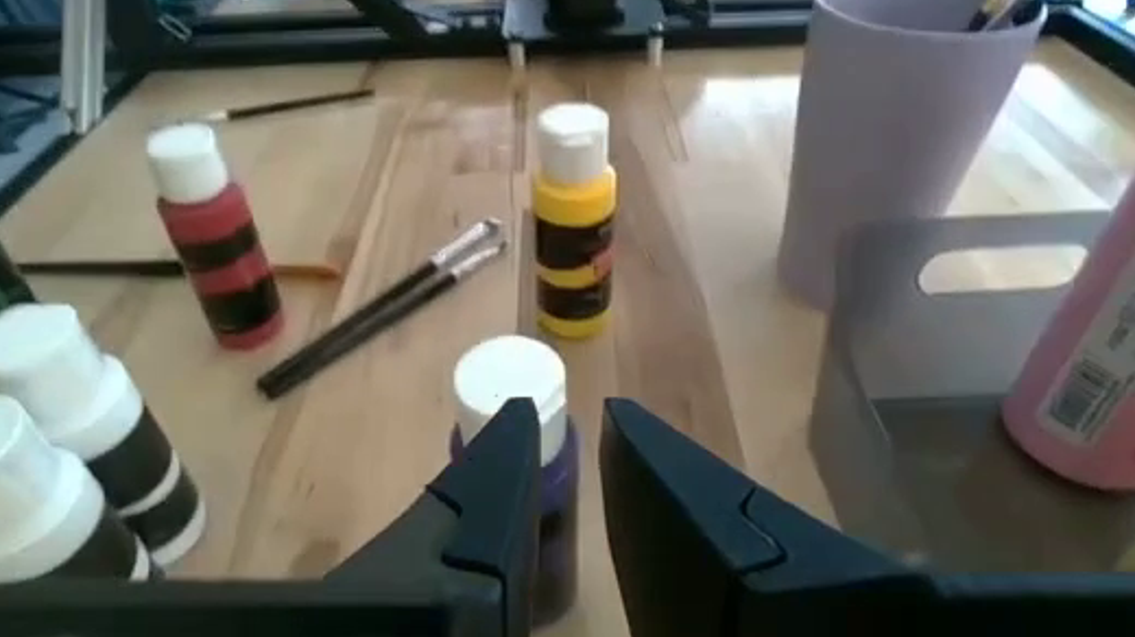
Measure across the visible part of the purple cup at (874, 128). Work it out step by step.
Physical size: about 6.8 cm
Edges: (802, 89), (963, 176)
Size in pixels = sqrt((963 - 802)^2 + (176 - 89)^2) = 183 px
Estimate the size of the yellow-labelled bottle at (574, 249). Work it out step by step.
Physical size: about 9.9 cm
Edges: (574, 103), (574, 337)
Size in pixels = 337 - 103 = 234 px
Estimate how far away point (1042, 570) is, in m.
0.220
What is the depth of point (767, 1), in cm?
58.1
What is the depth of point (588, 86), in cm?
50.8
